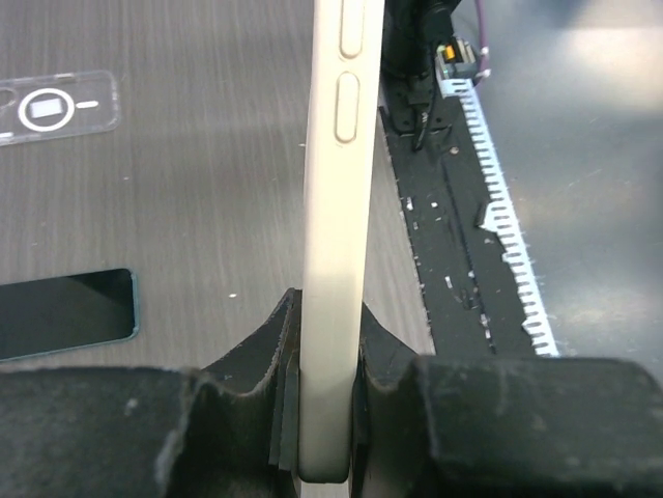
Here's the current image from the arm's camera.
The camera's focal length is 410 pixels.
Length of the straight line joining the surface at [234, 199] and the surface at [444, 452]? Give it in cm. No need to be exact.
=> 42 cm
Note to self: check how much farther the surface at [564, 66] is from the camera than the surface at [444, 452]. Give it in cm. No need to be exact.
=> 50 cm
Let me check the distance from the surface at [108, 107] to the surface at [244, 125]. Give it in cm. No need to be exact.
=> 15 cm
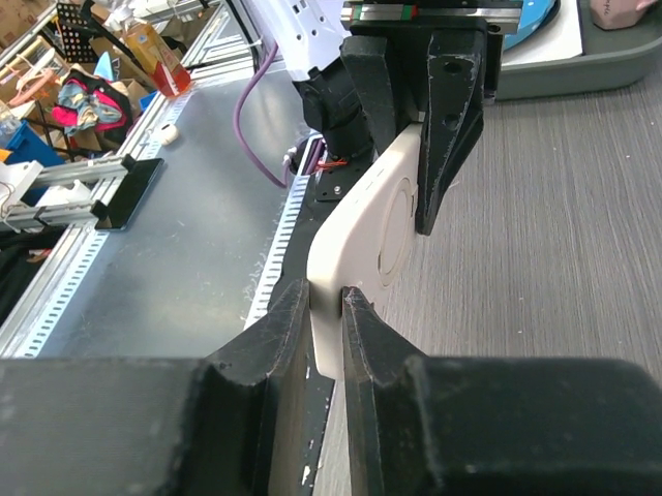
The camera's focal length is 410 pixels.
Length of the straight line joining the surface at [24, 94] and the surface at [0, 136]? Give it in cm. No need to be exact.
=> 62 cm
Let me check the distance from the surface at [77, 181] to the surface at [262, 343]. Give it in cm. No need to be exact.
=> 87 cm
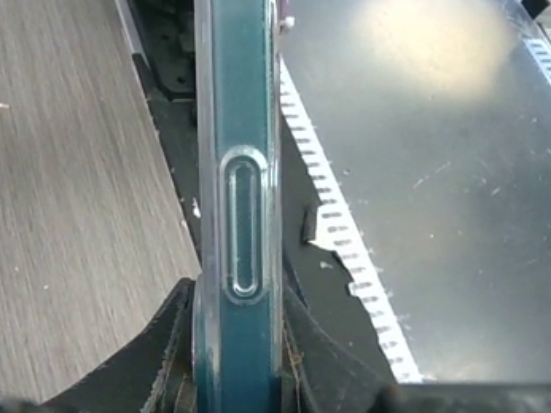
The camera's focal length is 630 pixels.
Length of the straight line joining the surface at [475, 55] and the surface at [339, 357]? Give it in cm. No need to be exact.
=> 61 cm
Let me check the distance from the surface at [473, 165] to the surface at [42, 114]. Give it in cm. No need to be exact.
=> 36 cm
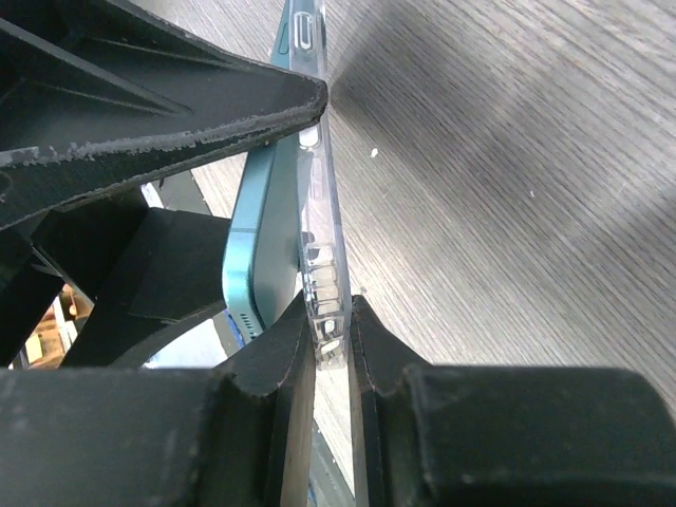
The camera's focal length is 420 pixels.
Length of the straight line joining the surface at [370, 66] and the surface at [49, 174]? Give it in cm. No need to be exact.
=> 15 cm
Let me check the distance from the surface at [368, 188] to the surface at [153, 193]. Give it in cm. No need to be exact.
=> 40 cm
